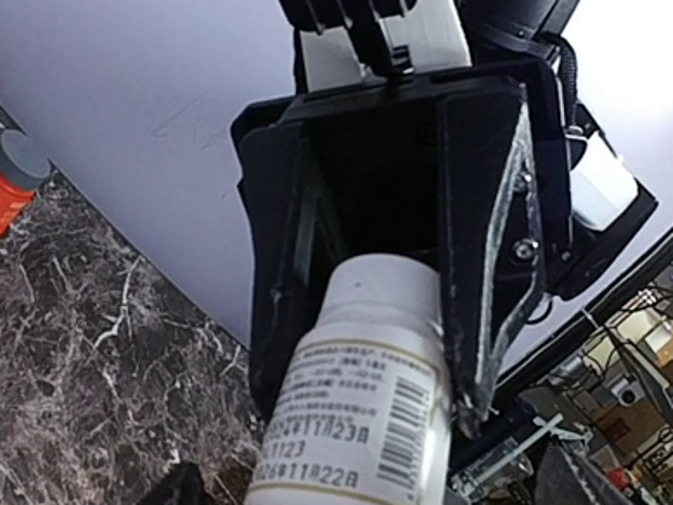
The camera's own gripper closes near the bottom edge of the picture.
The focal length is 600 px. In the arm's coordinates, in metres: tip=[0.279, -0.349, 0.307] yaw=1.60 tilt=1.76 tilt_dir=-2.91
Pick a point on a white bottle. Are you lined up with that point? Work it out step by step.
White bottle: pixel (348, 486)
Spot straight below the gripper: (380, 488)
Error right in the picture: about -0.009 m
Error up in the picture: about -0.010 m
Picture right, in the arm's axes = (cos(yaw), sin(yaw)) = (cos(1.60), sin(1.60)) = (-0.029, 1.000)
Picture up, in the arm's axes = (-sin(yaw), cos(yaw)) = (-1.000, -0.029)
Move = error right * picture right + error up * picture up = -0.009 * (-0.029, 1.000) + (-0.010) * (-1.000, -0.029) = (0.010, -0.009) m
New position = tip + move = (0.279, -0.349) + (0.010, -0.009) = (0.289, -0.358) m
Length of the move = sqrt(0.010^2 + (-0.009)^2) = 0.013 m
Lined up (within 0.02 m)? 0.013 < 0.02, so yes
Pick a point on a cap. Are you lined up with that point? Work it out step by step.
Cap: pixel (21, 161)
Spot straight below the gripper: (380, 488)
Error right in the picture: about -0.198 m
Error up in the picture: about 0.313 m
Picture right, in the arm's axes = (cos(yaw), sin(yaw)) = (cos(1.60), sin(1.60)) = (-0.029, 1.000)
Picture up, in the arm's axes = (-sin(yaw), cos(yaw)) = (-1.000, -0.029)
Move = error right * picture right + error up * picture up = -0.198 * (-0.029, 1.000) + 0.313 * (-1.000, -0.029) = (-0.307, -0.207) m
New position = tip + move = (0.279, -0.349) + (-0.307, -0.207) = (-0.028, -0.556) m
Length of the move = sqrt((-0.307)^2 + (-0.207)^2) = 0.370 m
Lined up (within 0.02 m)? 0.370 >= 0.02, so no
